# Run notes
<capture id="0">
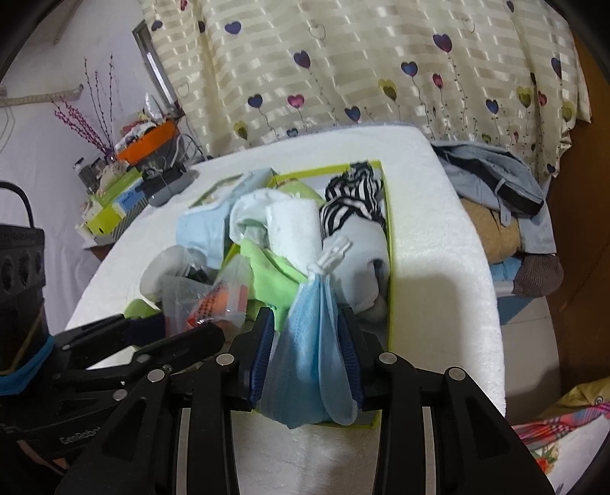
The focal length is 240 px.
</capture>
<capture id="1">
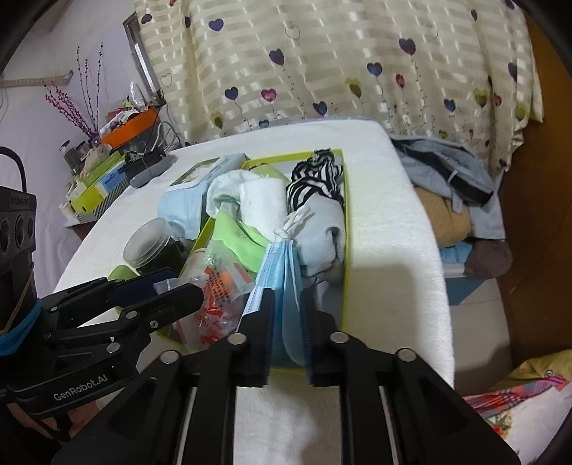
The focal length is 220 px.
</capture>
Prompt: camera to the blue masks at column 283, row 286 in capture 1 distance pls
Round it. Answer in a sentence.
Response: The blue masks at column 283, row 286 in capture 1 appears at a camera distance of 14 cm.

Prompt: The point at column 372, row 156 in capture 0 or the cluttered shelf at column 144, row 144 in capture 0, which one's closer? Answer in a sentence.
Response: Comparing the cluttered shelf at column 144, row 144 in capture 0 and the point at column 372, row 156 in capture 0, the smaller distance from the camera belongs to the point at column 372, row 156 in capture 0.

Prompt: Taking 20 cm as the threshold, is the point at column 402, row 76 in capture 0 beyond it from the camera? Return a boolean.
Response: true

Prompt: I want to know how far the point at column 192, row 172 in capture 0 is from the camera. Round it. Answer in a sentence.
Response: The point at column 192, row 172 in capture 0 sits 61 cm from the camera.

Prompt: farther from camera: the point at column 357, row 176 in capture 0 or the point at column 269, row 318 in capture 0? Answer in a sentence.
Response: Ranking the point at column 357, row 176 in capture 0 and the point at column 269, row 318 in capture 0 by depth, the farther comes out as the point at column 357, row 176 in capture 0.

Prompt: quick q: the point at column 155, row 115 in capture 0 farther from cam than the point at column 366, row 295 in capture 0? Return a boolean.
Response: true

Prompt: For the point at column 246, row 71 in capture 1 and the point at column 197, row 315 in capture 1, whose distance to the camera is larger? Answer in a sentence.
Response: In terms of distance to the camera, between the point at column 246, row 71 in capture 1 and the point at column 197, row 315 in capture 1 the larger belongs to the point at column 246, row 71 in capture 1.

